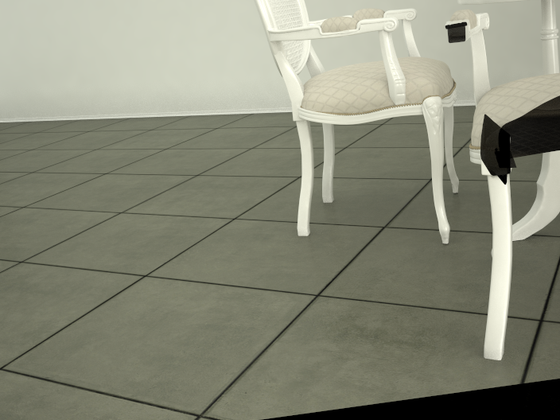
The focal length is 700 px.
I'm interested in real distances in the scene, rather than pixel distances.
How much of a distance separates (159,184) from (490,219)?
166 cm

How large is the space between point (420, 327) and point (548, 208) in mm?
724

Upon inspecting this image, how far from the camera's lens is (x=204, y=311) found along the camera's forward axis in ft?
6.59

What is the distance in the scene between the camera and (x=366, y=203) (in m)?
2.82

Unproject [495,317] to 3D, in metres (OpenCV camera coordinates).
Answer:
(0.47, 0.23, 1.60)

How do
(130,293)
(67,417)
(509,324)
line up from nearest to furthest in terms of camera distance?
1. (67,417)
2. (509,324)
3. (130,293)

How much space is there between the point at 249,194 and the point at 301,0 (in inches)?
35.4

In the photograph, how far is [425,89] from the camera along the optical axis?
7.16ft

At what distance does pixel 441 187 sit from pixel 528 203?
0.51 metres

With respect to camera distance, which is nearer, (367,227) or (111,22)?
(367,227)

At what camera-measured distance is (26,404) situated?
5.33 ft

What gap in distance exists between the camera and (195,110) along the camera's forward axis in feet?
18.4

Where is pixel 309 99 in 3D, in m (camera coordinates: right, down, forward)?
(0.10, -0.37, 2.35)

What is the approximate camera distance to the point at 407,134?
3958mm

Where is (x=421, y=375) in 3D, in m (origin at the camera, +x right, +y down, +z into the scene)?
(0.30, 0.35, 1.58)

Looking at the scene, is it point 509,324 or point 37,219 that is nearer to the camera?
point 509,324

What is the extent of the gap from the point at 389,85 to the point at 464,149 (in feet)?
4.63

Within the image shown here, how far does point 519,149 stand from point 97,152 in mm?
3428

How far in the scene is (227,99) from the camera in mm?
5437

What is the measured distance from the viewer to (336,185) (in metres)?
3.11

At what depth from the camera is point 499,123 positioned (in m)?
1.53

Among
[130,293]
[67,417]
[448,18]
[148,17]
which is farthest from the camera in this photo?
[148,17]

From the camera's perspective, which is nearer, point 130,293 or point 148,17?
point 130,293
